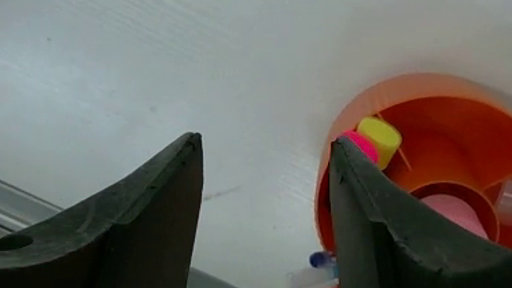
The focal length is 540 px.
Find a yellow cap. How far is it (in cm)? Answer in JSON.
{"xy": [375, 129], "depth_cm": 31.1}
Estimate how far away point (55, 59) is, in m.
0.434
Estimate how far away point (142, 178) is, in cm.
10.9
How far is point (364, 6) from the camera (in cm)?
39.8
